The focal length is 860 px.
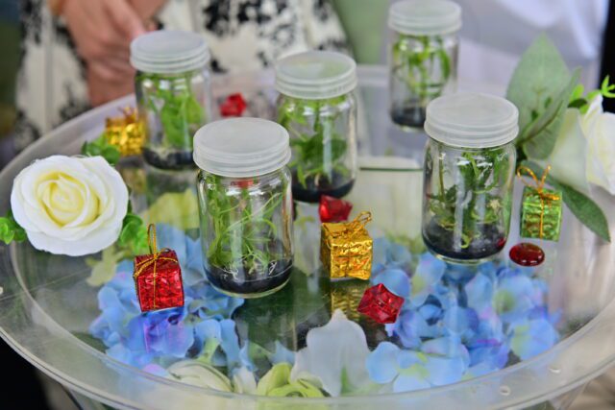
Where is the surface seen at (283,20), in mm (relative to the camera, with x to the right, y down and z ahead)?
(-39, -305, 1418)

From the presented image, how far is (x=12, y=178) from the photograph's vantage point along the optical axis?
999 mm

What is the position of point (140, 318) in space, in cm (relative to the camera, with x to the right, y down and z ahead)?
(-16, 11, 83)

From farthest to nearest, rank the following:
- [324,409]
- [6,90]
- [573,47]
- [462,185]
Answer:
1. [6,90]
2. [573,47]
3. [462,185]
4. [324,409]

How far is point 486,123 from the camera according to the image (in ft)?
2.60

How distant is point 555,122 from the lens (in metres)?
0.91

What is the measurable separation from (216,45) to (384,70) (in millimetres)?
317

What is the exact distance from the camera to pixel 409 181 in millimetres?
1042

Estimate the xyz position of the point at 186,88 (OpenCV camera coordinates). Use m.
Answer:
(-0.14, -0.14, 1.01)

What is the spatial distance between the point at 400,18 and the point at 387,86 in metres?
0.17

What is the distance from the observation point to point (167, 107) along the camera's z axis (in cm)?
101

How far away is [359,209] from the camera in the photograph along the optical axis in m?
0.97

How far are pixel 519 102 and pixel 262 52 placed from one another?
1.87ft

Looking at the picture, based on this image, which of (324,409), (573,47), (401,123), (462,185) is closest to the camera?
(324,409)

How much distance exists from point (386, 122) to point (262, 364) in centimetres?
50

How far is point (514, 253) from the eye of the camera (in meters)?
0.89

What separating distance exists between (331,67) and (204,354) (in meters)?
0.35

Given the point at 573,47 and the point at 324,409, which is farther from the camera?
the point at 573,47

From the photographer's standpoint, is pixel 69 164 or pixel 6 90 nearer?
pixel 69 164

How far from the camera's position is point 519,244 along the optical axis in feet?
2.98

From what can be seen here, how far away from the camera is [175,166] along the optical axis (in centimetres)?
104

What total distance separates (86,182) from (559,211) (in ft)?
1.58
